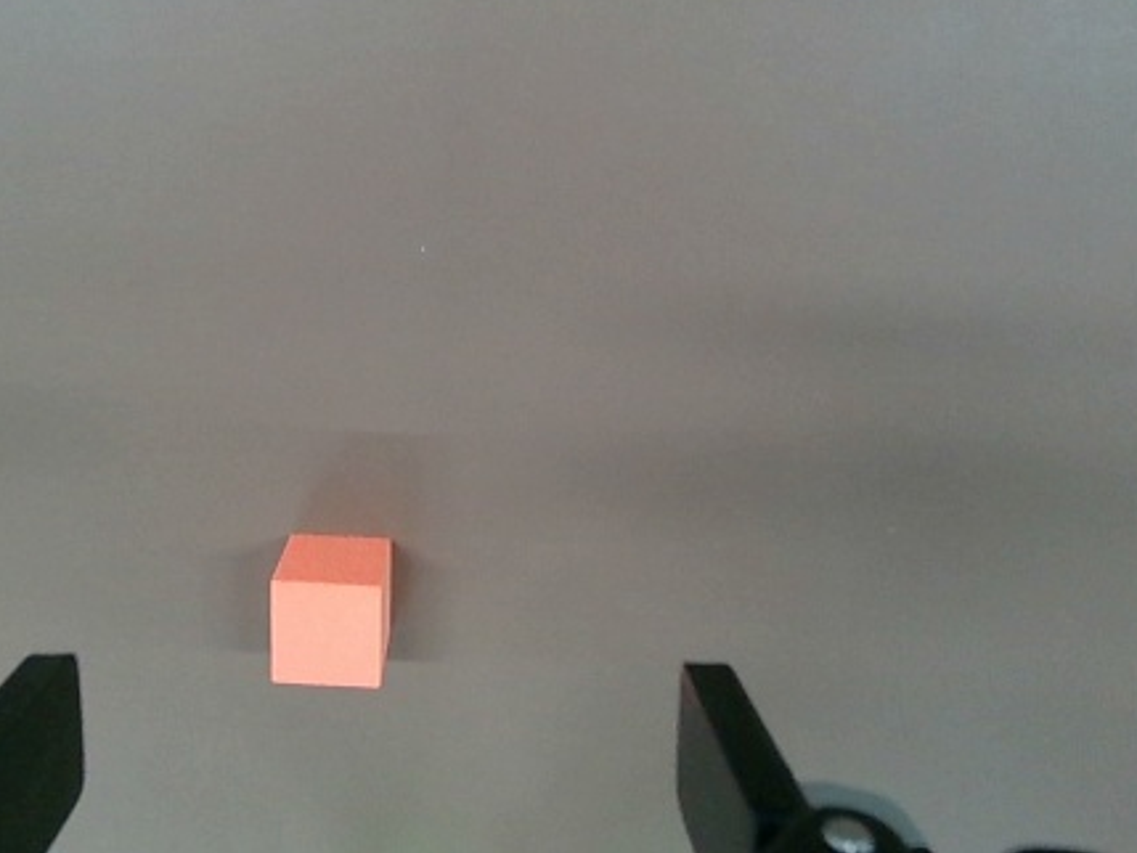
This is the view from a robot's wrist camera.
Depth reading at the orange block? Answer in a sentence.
As far as I can tell, the orange block is 55.9 cm from the camera.
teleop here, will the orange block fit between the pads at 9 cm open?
yes
